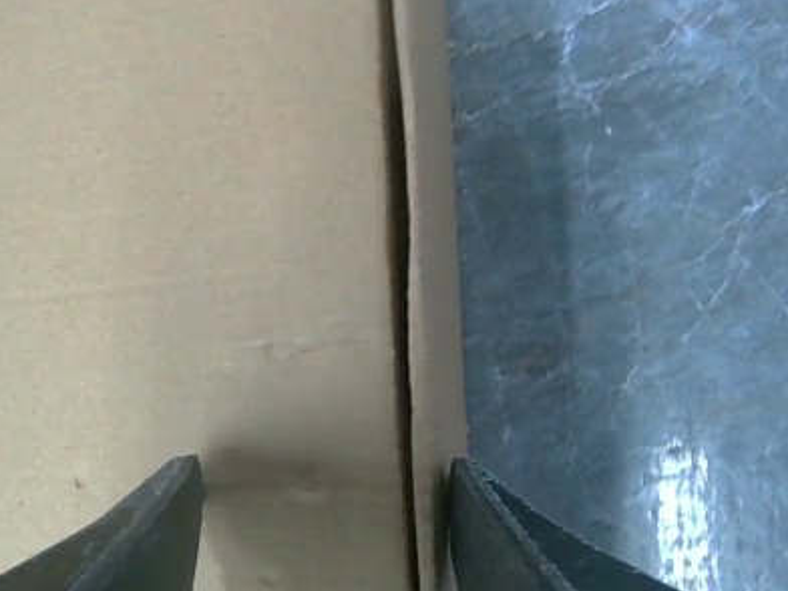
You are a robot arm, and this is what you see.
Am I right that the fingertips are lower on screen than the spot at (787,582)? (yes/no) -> no
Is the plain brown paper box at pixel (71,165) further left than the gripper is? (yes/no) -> yes
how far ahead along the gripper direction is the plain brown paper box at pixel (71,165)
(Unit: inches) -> roughly 2.2 in
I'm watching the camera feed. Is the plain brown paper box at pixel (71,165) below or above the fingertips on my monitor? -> above
